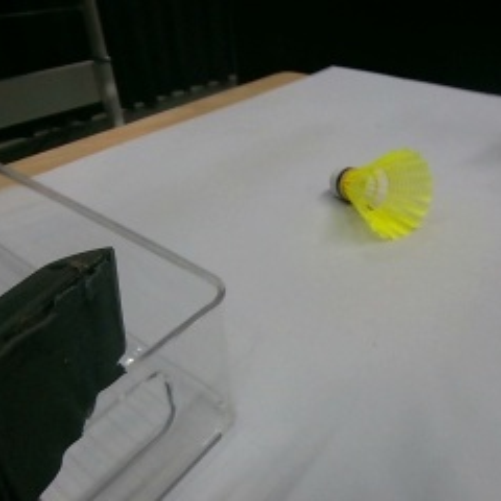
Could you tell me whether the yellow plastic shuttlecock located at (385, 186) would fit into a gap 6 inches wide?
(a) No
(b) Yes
(b)
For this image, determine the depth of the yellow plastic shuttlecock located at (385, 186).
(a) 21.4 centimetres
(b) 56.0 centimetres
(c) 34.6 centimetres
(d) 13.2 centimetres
(c)
